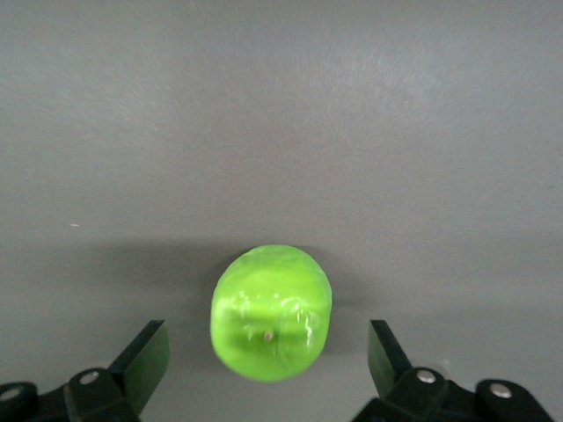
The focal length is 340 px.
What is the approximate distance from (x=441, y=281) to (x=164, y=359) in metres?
0.189

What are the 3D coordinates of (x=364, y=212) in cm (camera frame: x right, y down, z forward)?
(5.6, 0.0, 23.5)

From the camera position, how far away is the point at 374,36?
22.3cm

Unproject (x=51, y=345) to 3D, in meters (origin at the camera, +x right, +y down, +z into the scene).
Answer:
(-0.170, 0.097, 0.247)

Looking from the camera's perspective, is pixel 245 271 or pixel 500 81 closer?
pixel 245 271

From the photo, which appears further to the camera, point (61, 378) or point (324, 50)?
point (61, 378)

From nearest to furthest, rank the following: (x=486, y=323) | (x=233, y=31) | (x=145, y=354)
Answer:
(x=145, y=354) → (x=233, y=31) → (x=486, y=323)

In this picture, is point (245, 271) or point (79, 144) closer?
point (245, 271)

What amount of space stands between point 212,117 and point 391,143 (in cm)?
12.2

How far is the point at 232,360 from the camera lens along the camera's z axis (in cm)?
17.1

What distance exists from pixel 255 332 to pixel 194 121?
0.469 feet

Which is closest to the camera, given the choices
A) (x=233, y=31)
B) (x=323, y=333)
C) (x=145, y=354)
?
(x=145, y=354)

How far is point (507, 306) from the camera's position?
0.794 ft

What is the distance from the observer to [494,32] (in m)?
0.222

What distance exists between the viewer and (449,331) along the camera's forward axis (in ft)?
0.801

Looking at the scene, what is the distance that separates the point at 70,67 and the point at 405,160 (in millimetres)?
234

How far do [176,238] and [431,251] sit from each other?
0.179 metres

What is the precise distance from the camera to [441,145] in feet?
0.755

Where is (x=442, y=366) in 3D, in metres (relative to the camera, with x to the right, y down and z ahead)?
(0.116, 0.113, 0.247)

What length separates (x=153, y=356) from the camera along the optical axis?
0.135 meters

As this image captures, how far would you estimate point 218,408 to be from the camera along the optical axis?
9.90 inches

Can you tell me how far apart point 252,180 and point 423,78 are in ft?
0.438

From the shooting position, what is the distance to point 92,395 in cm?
9.7
